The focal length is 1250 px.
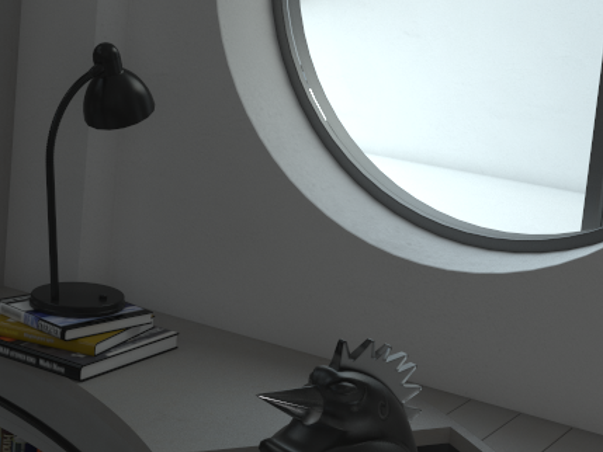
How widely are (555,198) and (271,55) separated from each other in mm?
19709

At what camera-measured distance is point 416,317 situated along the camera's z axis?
3.10 metres

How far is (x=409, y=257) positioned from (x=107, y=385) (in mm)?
787

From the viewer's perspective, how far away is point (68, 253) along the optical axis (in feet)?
11.6

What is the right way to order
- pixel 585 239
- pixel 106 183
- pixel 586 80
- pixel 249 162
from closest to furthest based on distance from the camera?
1. pixel 585 239
2. pixel 249 162
3. pixel 106 183
4. pixel 586 80

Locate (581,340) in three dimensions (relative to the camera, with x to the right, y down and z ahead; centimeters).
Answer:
(65, 27, 288)

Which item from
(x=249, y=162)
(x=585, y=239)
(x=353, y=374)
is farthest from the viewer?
(x=249, y=162)

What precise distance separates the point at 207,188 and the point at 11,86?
64cm

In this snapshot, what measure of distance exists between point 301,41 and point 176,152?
17559 millimetres

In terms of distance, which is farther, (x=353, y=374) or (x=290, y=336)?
(x=290, y=336)

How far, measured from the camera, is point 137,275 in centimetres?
357

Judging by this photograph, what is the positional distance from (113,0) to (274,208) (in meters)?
0.73

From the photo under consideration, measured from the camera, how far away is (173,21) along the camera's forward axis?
11.1 feet

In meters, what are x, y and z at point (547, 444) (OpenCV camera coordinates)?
(0.55, 0.49, 2.80)

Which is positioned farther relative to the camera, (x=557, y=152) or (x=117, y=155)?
(x=557, y=152)

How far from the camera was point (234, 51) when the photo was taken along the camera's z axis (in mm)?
3339

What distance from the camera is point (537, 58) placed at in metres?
22.8

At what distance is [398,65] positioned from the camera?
23434 mm

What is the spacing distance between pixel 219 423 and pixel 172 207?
2.84 feet

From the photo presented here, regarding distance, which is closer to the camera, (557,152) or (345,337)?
(345,337)

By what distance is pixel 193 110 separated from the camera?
3389 mm

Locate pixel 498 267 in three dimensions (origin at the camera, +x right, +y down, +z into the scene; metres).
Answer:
(0.48, 0.10, 3.04)

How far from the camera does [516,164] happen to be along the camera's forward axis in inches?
908
